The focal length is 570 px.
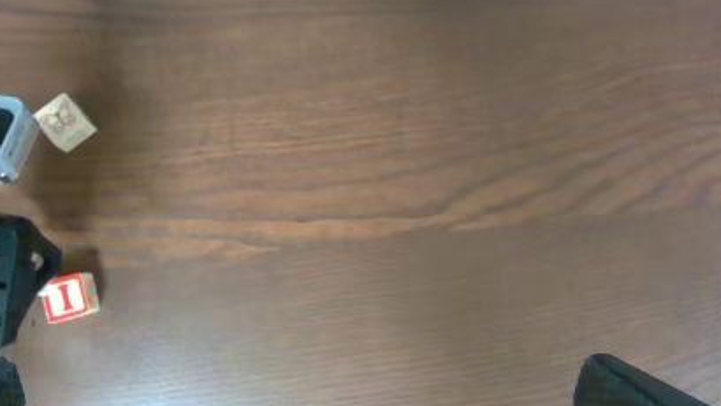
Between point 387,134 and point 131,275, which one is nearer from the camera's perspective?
point 131,275

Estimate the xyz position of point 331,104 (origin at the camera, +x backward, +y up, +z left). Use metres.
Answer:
(-0.473, 0.082, 0.025)

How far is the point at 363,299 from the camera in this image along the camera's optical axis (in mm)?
459

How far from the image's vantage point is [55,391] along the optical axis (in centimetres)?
41.1

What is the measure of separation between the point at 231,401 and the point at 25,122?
25.6cm

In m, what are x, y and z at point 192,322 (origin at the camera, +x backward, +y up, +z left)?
(-0.434, -0.093, 0.131)

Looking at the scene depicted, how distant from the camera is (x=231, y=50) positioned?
1.524 ft

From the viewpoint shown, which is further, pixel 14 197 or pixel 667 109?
pixel 667 109

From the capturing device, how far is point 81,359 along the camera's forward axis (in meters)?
0.416

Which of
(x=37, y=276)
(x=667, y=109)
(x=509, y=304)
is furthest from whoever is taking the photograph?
(x=667, y=109)

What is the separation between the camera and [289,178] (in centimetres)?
46.0

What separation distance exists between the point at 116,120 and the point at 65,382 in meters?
0.208

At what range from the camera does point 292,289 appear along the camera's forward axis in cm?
45.0

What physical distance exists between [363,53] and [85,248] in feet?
0.908

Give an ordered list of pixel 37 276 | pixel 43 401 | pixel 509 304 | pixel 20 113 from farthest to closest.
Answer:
pixel 509 304
pixel 43 401
pixel 37 276
pixel 20 113

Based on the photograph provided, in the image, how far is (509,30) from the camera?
0.507 m

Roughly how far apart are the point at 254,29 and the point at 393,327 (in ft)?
0.887

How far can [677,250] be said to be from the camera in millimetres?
508

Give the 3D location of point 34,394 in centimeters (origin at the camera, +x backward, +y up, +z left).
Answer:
(-40.7, -14.6, 24.7)

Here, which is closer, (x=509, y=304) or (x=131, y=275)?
(x=131, y=275)

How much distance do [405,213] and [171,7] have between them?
0.851ft

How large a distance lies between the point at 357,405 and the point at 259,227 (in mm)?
158

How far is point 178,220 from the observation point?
0.441m
